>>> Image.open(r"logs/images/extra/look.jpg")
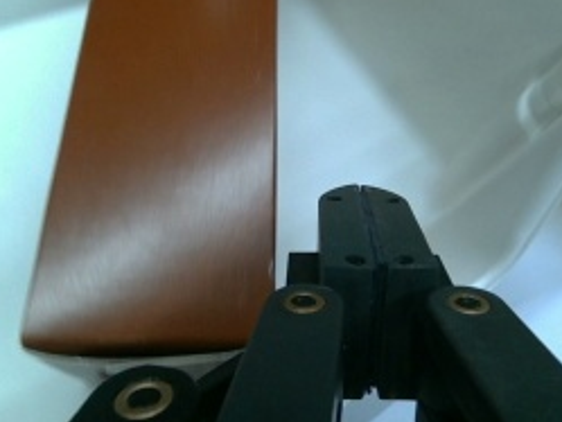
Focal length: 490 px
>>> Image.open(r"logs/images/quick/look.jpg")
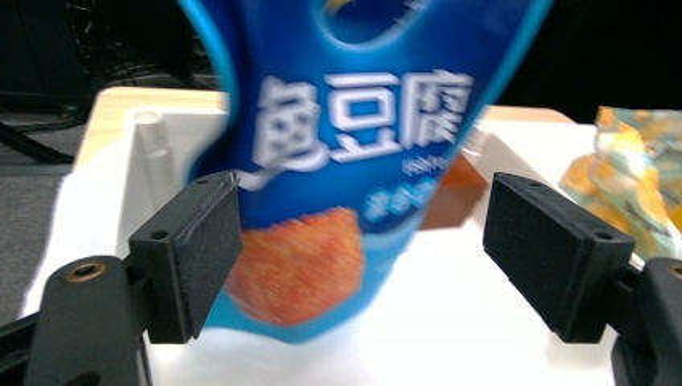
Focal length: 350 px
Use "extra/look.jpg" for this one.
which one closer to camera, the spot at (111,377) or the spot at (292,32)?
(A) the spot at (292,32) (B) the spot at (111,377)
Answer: (B) the spot at (111,377)
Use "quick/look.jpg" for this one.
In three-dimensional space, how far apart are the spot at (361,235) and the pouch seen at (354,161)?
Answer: 4 cm
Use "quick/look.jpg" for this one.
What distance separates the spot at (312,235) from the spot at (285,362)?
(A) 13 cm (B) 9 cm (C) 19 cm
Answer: (B) 9 cm
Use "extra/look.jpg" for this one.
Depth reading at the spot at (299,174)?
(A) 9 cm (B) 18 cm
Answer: (B) 18 cm
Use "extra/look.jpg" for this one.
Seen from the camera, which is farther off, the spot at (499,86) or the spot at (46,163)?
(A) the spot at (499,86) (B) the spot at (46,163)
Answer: (B) the spot at (46,163)
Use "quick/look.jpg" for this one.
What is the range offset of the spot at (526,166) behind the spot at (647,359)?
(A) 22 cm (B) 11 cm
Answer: (A) 22 cm
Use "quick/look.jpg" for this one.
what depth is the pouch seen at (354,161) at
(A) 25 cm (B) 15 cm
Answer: (B) 15 cm
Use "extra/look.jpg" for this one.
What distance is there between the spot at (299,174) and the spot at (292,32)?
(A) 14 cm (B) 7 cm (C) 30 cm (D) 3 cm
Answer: (B) 7 cm
